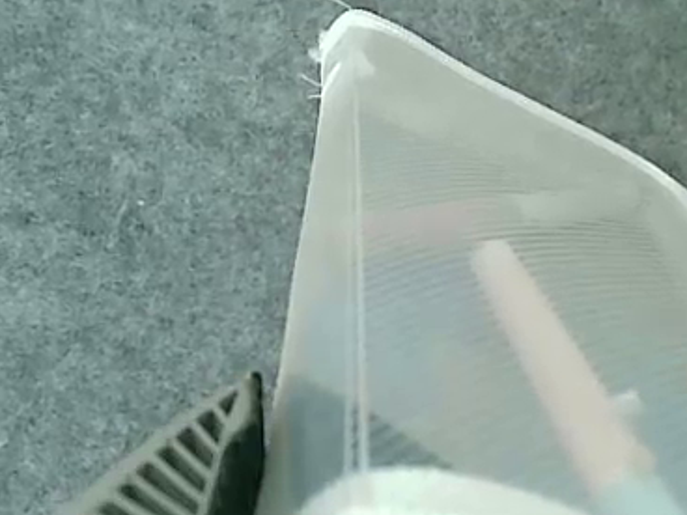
viewer distance to the pink-and-teal pen near (555,381) ... 254 millimeters
point (180,122) range from camera ... 253 millimeters
distance from camera to point (198,375) ... 252 millimeters
range the pink-and-teal pen near (555,381) to point (198,375) ... 108 millimeters
depth difference (point (114,260) farther than point (239,418)) ... 128 millimeters
point (398,249) camera range ... 247 millimeters
point (607,187) camera depth ... 264 millimeters
